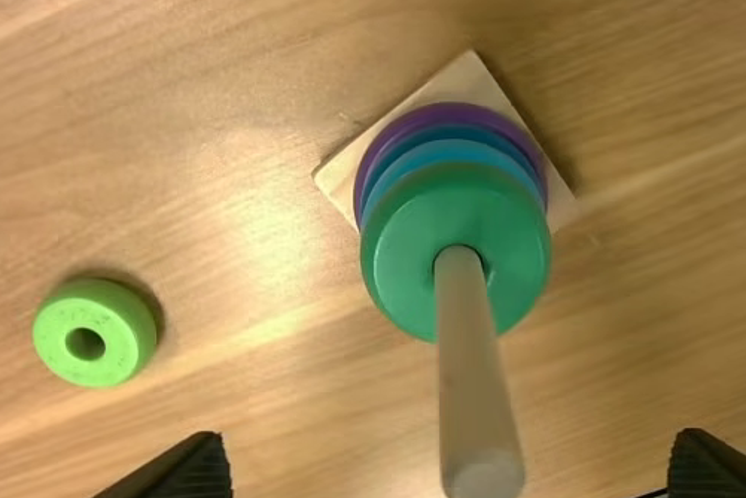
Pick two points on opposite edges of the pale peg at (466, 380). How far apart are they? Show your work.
True size ≈ 1.3 cm
Edge pixels: (438, 381), (505, 379)
Size in pixels = sqrt((505 - 438)^2 + (381 - 379)^2) = 67 px
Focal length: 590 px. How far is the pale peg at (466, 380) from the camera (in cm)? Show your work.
Distance from the camera = focal length * true size / size in pixels = 590 * 1.3 / 67 = 11.4 cm
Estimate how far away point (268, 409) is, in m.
0.31
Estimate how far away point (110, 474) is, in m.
0.32
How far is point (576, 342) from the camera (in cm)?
30.0
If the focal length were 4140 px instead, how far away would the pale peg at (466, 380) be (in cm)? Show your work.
Distance from the camera = focal length * true size / size in pixels = 4140 * 1.3 / 67 = 80.3 cm
